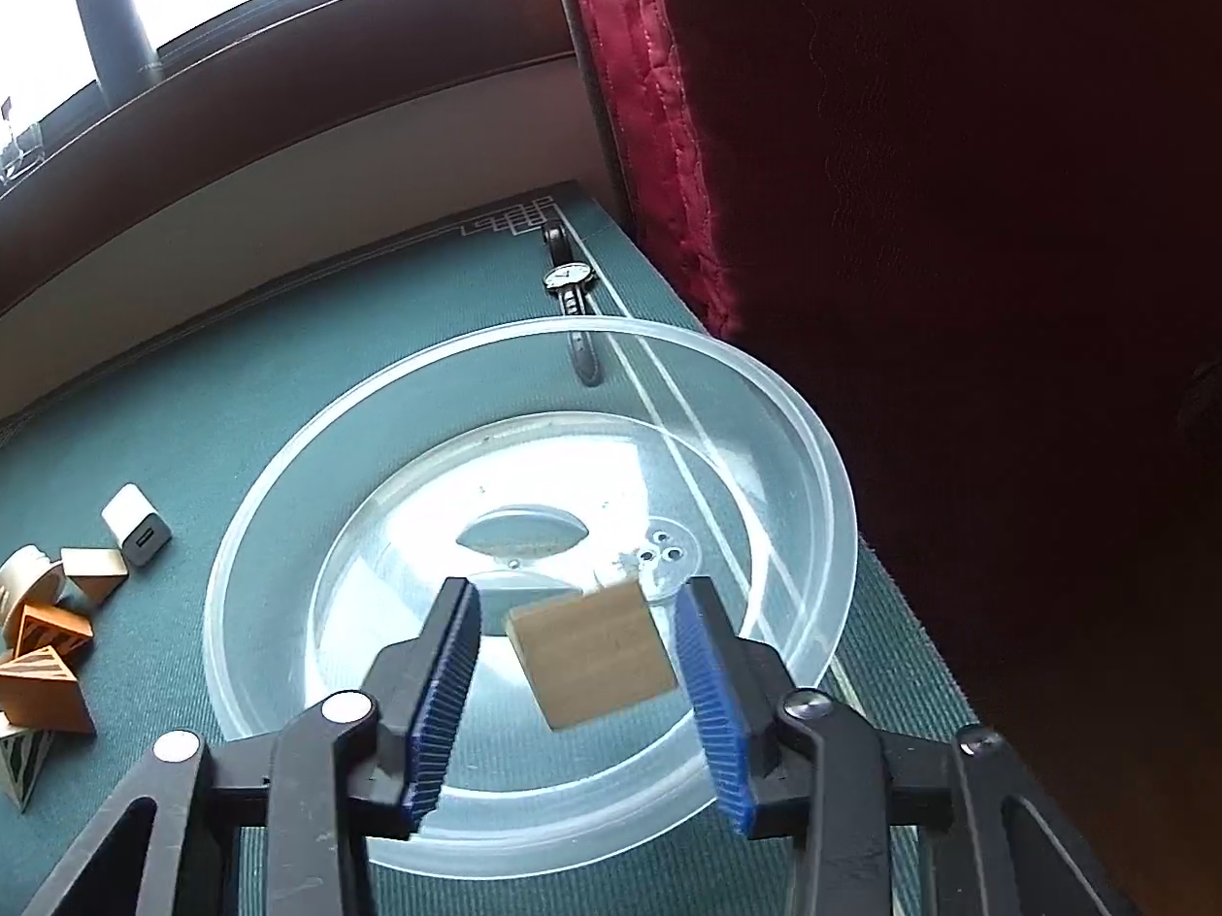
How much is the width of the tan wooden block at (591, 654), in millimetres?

28 mm.

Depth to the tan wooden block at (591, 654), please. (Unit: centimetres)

11.4 cm.

